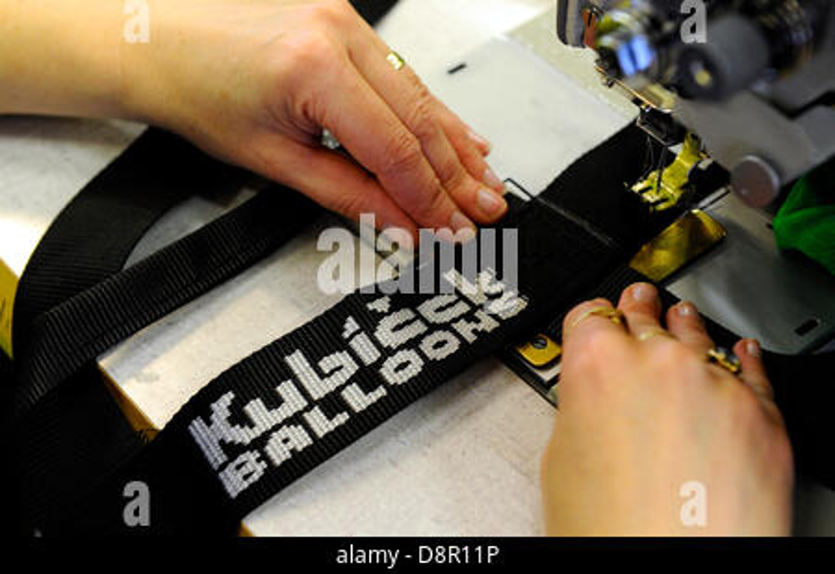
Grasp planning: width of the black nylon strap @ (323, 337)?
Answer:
~4.4 cm
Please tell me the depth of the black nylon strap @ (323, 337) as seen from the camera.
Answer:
~52.3 cm
